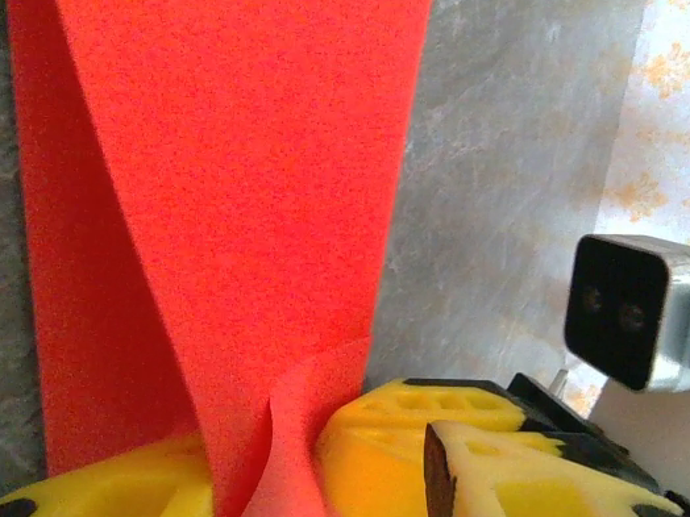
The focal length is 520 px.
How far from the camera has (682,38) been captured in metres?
0.570

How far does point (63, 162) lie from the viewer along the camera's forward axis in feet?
0.222

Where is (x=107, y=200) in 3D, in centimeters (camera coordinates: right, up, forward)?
(-3.4, 0.8, 7.3)

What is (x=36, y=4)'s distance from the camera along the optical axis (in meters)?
0.062

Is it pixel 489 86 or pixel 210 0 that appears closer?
pixel 210 0

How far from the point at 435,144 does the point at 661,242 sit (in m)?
0.079

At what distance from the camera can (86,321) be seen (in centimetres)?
7.5

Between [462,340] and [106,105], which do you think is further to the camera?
[462,340]

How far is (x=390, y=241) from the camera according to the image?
6.40 inches

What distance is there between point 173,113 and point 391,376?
0.446 feet

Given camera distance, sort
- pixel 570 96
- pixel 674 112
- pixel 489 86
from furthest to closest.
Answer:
pixel 674 112 > pixel 570 96 > pixel 489 86

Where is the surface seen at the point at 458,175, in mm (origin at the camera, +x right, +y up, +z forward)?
(43, 32, 198)

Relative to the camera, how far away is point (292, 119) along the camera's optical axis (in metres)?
0.099

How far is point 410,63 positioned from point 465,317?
0.147m

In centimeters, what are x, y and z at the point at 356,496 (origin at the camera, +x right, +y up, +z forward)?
(0.3, -5.9, 12.8)

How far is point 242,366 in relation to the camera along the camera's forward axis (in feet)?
0.338

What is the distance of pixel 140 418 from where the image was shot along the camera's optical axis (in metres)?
0.085

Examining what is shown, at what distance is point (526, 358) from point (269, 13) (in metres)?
0.380

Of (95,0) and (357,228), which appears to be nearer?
(95,0)

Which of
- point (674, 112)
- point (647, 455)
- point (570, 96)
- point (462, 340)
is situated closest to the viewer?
point (647, 455)

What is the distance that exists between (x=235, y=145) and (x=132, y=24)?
0.082ft

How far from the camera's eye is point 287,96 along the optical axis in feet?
0.315

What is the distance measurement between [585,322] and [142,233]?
0.149 meters
